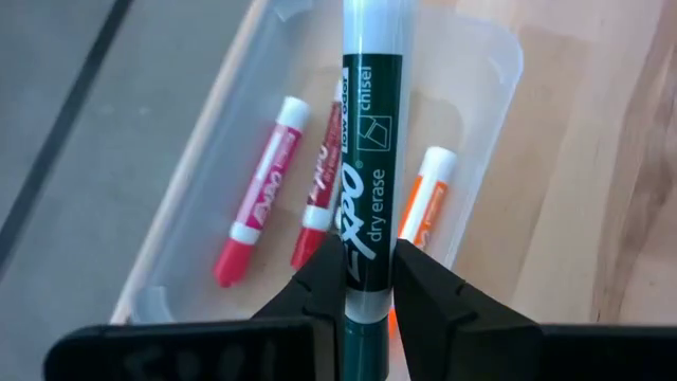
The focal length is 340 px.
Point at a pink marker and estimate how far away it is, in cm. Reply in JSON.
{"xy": [282, 143], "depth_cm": 21.4}
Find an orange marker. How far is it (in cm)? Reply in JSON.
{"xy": [431, 184], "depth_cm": 20.2}
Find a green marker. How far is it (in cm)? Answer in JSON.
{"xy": [377, 19], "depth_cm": 7.7}
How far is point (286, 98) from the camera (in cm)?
22.7
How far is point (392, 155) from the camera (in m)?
0.085
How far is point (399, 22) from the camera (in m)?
0.078
